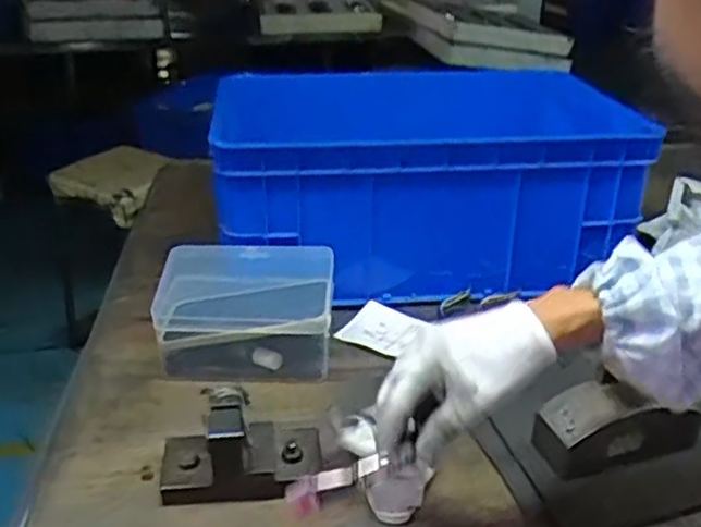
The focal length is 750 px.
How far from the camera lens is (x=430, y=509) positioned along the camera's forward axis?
0.614m

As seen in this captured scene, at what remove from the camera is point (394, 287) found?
0.933 metres

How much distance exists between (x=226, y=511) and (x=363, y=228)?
14.97 inches

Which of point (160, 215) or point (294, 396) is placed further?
point (160, 215)

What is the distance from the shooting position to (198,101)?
105.12 inches

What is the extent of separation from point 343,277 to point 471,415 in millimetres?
421

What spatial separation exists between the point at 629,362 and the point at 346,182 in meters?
0.424

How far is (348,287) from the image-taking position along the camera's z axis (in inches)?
35.16

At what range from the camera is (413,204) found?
0.891 meters

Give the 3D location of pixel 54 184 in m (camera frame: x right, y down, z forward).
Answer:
(-0.781, -0.208, 1.983)

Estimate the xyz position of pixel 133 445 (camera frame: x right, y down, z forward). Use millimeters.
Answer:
(-194, 163, 669)

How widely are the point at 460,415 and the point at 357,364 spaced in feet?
1.064

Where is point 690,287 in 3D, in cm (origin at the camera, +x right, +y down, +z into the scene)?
(22.1, 1.6, 48.7)

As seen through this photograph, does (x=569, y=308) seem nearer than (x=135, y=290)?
Yes

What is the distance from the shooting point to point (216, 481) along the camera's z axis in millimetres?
599

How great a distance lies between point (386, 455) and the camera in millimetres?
473

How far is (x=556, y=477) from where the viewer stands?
645 millimetres

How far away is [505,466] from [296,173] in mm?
371

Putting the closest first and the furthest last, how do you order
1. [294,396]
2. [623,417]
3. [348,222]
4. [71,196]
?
[623,417], [294,396], [348,222], [71,196]

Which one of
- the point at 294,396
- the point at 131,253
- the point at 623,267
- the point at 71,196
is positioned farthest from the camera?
the point at 71,196

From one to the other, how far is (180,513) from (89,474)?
9.8 centimetres

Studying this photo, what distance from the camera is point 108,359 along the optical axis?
2.612 ft

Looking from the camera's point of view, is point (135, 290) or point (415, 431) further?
point (135, 290)
